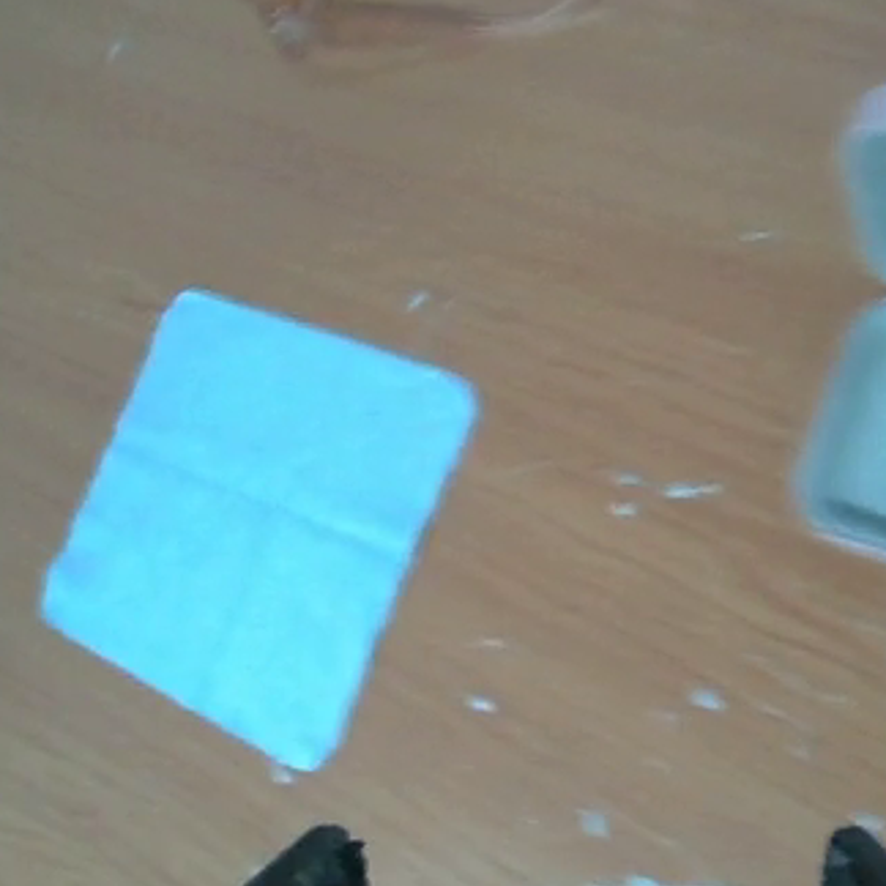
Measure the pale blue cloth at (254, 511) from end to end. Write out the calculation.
Actual size ≈ 13.4 cm
Endpoints: (176, 700), (329, 335)
Size in pixels = √((329 − 176)² + (700 − 335)²) = 396 px
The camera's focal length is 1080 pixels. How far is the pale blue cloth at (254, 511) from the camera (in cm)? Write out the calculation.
Distance from the camera = focal length × actual size / size in pixels = 1080 × 13.4 / 396 = 36.5 cm
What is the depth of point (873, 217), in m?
0.262
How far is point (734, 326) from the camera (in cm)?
31.2
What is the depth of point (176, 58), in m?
0.432
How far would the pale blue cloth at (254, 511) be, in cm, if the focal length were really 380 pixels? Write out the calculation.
Distance from the camera = focal length × actual size / size in pixels = 380 × 13.4 / 396 = 12.9 cm
